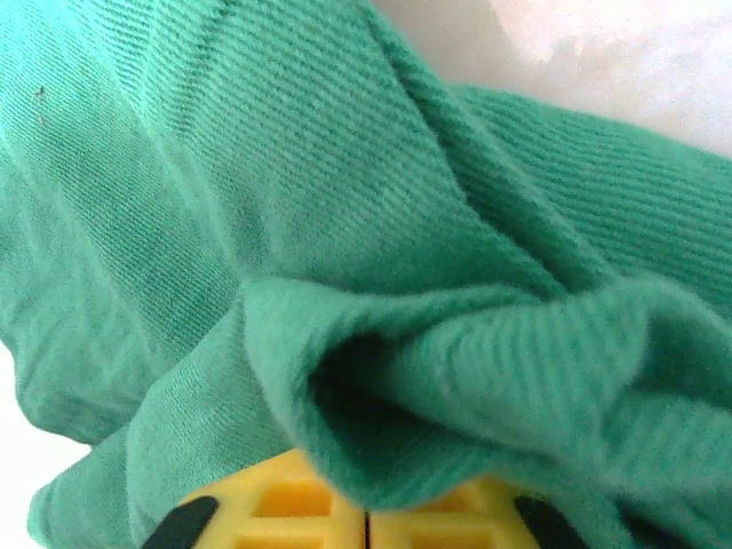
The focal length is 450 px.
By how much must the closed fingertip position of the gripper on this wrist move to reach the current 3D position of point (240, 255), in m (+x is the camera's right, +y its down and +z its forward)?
(-0.029, -0.041, 0.007)

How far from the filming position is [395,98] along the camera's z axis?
74 millimetres

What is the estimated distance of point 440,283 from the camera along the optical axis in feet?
0.262

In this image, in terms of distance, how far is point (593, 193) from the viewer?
73 mm

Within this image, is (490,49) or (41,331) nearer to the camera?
(490,49)

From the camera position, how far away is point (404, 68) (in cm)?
7.4

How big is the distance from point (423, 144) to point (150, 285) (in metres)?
0.090

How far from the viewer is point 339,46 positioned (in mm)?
75

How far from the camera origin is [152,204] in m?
0.123

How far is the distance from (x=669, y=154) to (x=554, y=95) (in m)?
0.020

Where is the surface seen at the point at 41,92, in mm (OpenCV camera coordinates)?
(-95, -55, 130)

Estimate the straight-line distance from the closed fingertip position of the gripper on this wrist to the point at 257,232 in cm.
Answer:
5.1

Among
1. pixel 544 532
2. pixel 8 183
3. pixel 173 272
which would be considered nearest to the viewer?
pixel 544 532

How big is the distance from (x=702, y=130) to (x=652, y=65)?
12 mm

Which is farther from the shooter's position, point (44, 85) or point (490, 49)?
point (44, 85)

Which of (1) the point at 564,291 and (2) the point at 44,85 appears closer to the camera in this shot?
(1) the point at 564,291

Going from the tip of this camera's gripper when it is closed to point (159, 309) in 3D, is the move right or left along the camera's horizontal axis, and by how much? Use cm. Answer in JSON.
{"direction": "left", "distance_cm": 5.8}

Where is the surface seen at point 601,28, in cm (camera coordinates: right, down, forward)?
(3.7, -4.0, 7.0)

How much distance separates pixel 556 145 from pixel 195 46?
7.1 centimetres

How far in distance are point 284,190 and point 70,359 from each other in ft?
0.415

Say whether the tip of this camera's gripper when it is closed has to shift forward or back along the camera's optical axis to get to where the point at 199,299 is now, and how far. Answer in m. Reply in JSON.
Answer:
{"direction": "forward", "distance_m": 0.029}

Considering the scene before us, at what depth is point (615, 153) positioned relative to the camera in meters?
0.072

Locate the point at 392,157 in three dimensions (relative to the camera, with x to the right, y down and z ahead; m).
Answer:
(0.004, -0.021, 0.076)

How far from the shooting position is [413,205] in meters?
0.076

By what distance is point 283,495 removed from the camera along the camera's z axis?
0.071 meters

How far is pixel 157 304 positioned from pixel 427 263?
8.4 centimetres

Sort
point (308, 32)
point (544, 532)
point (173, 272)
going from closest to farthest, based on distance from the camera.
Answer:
point (544, 532) → point (308, 32) → point (173, 272)
